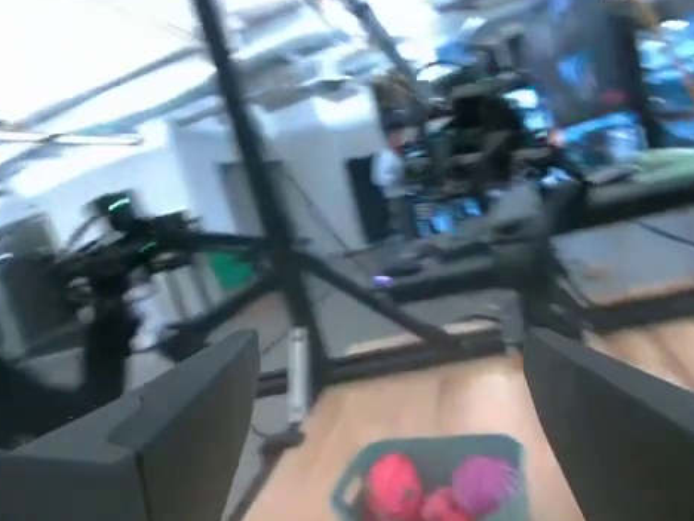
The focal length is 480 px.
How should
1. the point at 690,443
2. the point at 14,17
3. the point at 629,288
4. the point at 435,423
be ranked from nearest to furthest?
the point at 690,443 < the point at 435,423 < the point at 629,288 < the point at 14,17

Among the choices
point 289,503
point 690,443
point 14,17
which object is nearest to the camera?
point 690,443

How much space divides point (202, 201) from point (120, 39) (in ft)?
4.885

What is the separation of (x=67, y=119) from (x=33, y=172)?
1.857 feet

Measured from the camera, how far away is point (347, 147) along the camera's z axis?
4.719 metres

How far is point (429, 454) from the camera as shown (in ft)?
1.453

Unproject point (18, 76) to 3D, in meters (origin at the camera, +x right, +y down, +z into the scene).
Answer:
(-2.668, -1.495, 3.909)

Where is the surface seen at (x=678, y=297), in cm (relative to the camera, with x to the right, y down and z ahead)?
(48.5, 5.4, 68.8)

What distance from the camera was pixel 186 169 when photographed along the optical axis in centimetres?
452.3

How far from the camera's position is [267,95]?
4.652 m

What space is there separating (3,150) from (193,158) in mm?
1608

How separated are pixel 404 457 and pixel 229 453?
1.270 ft

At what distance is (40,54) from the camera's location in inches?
151.21

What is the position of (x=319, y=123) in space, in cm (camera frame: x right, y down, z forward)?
(-26.6, -133.2, 469.6)

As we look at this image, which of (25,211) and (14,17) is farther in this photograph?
(25,211)

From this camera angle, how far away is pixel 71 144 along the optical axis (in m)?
4.337

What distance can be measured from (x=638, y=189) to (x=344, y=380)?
2.204ft

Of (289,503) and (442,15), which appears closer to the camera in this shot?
(289,503)

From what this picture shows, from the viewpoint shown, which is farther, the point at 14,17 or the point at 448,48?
the point at 448,48

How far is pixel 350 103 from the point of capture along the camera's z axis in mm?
4654

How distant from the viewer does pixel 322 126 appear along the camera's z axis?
4.701 meters

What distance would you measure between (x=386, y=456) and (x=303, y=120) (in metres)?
4.549

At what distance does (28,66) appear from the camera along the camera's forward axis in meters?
3.877
